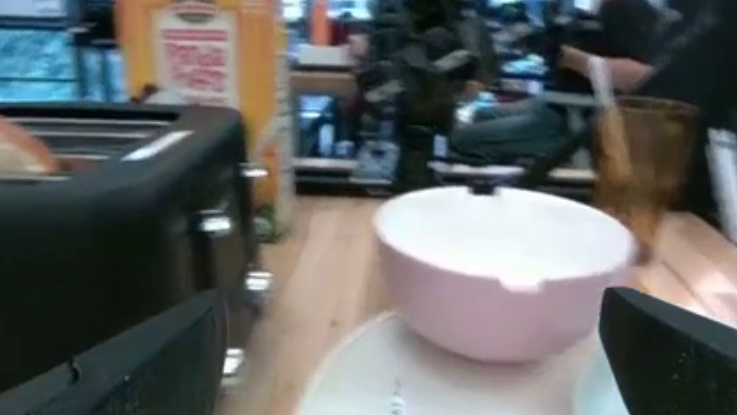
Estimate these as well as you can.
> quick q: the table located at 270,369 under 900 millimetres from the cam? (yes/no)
yes
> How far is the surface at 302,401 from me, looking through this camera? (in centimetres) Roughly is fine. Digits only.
36
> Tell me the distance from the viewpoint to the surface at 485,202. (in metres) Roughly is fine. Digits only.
0.49
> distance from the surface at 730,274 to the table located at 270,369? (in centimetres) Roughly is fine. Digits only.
46
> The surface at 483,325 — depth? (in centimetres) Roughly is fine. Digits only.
35
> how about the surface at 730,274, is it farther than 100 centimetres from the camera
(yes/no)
no
